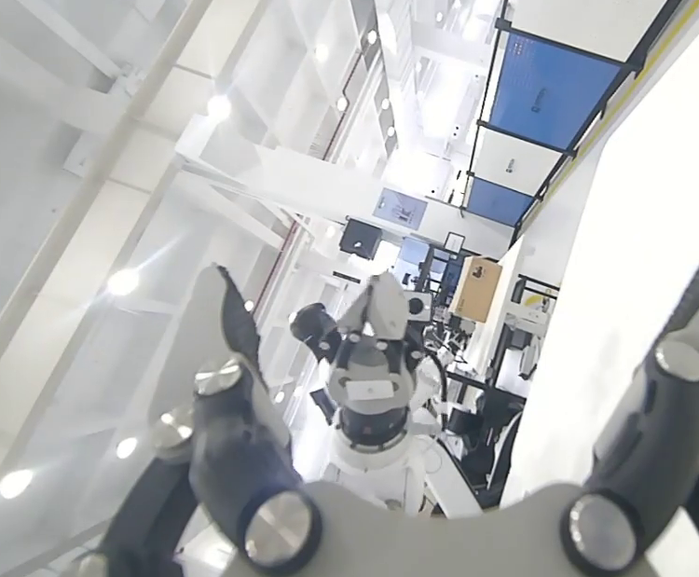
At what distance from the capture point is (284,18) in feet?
20.68

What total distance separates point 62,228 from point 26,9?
6.772 ft

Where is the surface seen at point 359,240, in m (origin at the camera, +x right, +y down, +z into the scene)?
(0.230, -0.658, 5.738)

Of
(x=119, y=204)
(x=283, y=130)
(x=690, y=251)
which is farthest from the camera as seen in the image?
(x=283, y=130)

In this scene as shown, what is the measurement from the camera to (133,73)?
5437mm

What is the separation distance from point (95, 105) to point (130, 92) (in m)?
0.41

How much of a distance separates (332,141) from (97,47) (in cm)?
359.4

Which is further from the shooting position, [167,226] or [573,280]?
[167,226]

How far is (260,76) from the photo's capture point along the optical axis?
6416mm

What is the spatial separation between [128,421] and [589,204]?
710.5 centimetres

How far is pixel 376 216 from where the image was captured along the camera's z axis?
5.66m

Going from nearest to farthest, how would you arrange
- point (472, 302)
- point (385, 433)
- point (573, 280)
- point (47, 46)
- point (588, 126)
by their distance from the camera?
point (385, 433), point (573, 280), point (472, 302), point (588, 126), point (47, 46)

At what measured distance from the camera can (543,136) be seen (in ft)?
11.72

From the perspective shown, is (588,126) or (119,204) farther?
(119,204)

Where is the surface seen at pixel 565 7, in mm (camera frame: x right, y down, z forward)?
(1406, -1845, 2332)

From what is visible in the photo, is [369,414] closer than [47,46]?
Yes

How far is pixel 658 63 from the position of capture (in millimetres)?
2129

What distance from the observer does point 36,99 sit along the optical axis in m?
4.75

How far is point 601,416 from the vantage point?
1.247 feet

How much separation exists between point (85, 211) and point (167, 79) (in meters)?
1.80

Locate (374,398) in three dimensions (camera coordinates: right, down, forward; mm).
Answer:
(27, 89, 362)

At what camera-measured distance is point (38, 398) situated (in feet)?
16.86

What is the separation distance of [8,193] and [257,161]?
2.47 meters
